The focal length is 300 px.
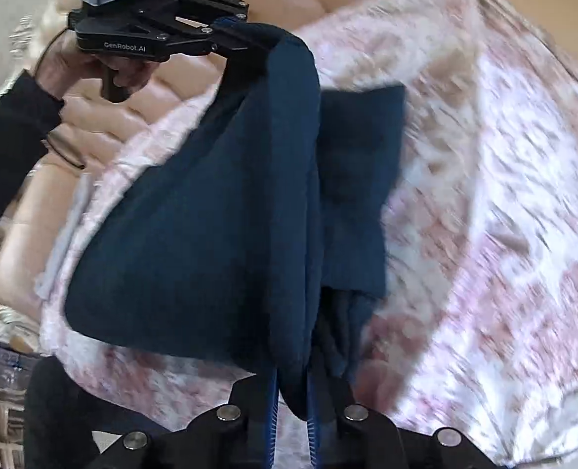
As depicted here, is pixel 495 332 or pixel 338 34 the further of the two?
pixel 338 34

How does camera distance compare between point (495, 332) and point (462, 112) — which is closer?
point (495, 332)

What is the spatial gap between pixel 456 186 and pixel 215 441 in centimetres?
15.7

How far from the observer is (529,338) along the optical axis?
3.84 inches

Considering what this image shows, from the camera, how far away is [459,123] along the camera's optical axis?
16.0cm

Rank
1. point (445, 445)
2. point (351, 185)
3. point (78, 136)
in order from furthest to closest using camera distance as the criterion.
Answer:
point (78, 136), point (351, 185), point (445, 445)

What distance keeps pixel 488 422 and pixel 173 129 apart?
2.005 feet

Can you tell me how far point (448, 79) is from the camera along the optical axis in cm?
18.3

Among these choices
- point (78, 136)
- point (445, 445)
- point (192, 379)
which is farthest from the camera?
point (78, 136)

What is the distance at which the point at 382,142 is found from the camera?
0.532ft

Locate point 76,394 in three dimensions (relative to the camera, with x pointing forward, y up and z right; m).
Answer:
(0.376, -0.259, -0.368)

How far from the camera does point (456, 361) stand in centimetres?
11.1

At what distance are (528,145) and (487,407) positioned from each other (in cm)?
14.3

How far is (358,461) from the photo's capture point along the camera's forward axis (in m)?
0.058

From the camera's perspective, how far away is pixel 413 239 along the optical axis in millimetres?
149

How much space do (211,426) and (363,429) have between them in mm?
40

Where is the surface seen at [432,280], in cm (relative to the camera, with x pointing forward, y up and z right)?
(13.4, -2.1, 6.8)

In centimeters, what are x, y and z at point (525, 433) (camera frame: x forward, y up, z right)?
(8.0, -8.0, 10.3)

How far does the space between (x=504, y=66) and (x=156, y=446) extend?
297 millimetres

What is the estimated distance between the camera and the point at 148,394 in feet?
0.761

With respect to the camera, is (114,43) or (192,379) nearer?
(114,43)

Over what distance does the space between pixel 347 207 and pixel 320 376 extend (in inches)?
3.33

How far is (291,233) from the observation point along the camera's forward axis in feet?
0.369
